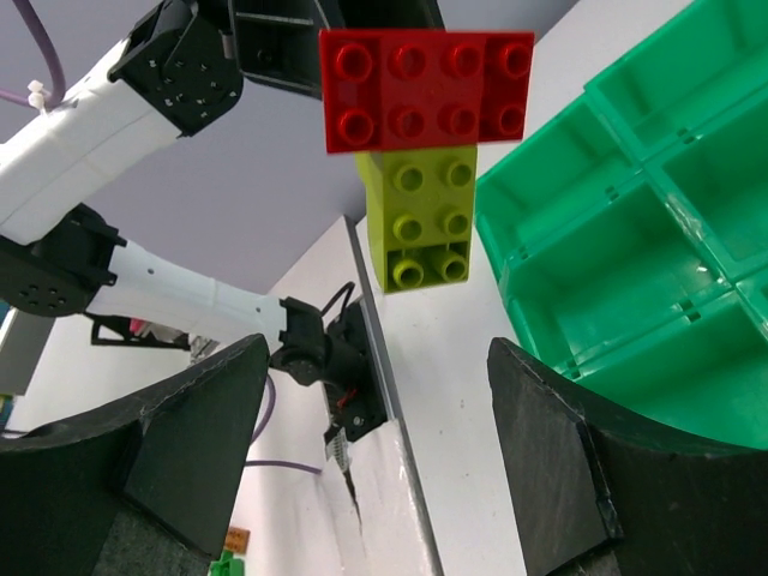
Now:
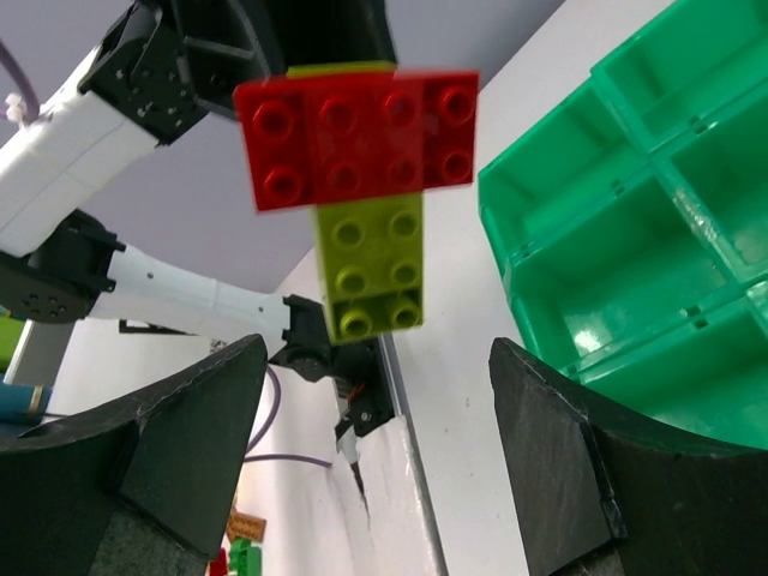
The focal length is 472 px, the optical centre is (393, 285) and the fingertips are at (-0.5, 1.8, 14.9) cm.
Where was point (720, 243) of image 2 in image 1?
[710, 241]
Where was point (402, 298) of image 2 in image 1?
[450, 251]
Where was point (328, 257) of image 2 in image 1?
[386, 204]
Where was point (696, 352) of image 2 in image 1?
[688, 345]
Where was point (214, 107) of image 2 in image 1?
[262, 79]
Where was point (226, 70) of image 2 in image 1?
[271, 47]
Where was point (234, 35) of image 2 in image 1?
[290, 8]
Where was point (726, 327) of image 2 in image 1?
[717, 319]
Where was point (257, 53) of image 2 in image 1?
[319, 18]
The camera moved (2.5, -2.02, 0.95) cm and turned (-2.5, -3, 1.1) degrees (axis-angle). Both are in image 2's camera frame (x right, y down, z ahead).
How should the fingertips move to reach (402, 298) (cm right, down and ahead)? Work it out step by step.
Match in image 1: (450, 251)
Lens distortion: small
Corrected for the turn = (450, 251) rotated by (2.5, 3, -1.1) degrees = (475, 229)
Shift in x = 475 - 402 = 73 px
Pixels from centre = 475 - 393 = 82 px
Depth = (focal length · move right - pixels from centre · move ahead) / shift = (472 · 2.5 - 82 · 0.95) / 73 = (1180 - 77.9) / 73 = 1102.1 / 73 = 15.1 cm
Right of the camera = (x - centre x) · depth / focal length = (402 - 393) · 15.1 / 472 = 0.3 cm
Down from the camera = (y - centre y) · depth / focal length = (298 - 285) · 15.1 / 472 = 0.4 cm
From the fingertips = (right, down, depth) - fingertips = (0.3, 0.4, 15.1) - (-0.5, 1.8, 14.9) = (0.8, -1.4, 0.2) cm
Would closing now pinch that exact spot? maybe
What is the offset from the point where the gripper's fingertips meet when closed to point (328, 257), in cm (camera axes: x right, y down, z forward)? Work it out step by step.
Match in image 1: (386, 204)
Lens distortion: small
Corrected for the turn = (386, 204) rotated by (2.5, 3, -1.1) degrees = (409, 182)
Shift in x = 409 - 328 = 81 px
Pixels from centre = 409 - 393 = 16 px
Depth = (focal length · move right - pixels from centre · move ahead) / shift = (472 · 2.5 - 16 · 0.95) / 81 = (1180 - 15.2) / 81 = 1164.8 / 81 = 14.4 cm
Right of the camera = (x - centre x) · depth / focal length = (328 - 393) · 14.4 / 472 = -2.0 cm
Down from the camera = (y - centre y) · depth / focal length = (257 - 285) · 14.4 / 472 = -0.9 cm
From the fingertips = (right, down, depth) - fingertips = (-2.0, -0.9, 14.4) - (-0.5, 1.8, 14.9) = (-1.5, -2.7, -0.5) cm
Would closing now pinch that exact spot? no
